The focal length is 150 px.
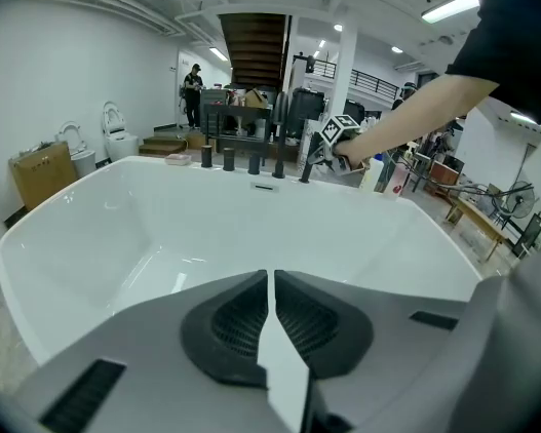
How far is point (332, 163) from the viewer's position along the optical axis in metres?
0.436

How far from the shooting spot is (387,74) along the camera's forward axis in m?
4.690

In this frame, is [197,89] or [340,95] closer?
[340,95]

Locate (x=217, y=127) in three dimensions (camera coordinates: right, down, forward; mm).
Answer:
(-906, -1490, 2268)

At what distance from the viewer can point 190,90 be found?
2772 millimetres

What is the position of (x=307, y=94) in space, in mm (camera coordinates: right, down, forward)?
(653, -2064, 2138)

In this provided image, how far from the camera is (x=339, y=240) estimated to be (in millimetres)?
663

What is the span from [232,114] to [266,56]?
7.276ft

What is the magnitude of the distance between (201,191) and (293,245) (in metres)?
0.456

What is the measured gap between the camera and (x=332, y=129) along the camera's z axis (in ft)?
1.217

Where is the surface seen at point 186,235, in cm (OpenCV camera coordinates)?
(-41.0, 10.0, 70.3)

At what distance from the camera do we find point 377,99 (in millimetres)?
5706

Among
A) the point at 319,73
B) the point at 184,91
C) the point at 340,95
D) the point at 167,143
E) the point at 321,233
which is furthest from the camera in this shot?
the point at 319,73

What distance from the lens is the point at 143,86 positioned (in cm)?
176.5

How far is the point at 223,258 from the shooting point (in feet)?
2.446

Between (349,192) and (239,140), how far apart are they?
2.110 meters

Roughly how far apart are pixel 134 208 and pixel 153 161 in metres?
0.258

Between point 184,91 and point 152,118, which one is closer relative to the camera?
point 152,118

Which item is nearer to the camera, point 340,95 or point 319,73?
point 340,95

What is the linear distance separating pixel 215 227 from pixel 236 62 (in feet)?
13.752

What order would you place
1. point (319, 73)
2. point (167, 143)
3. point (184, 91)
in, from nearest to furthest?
point (167, 143), point (184, 91), point (319, 73)

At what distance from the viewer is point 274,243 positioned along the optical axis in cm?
69.0

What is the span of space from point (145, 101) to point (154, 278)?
133.76 inches
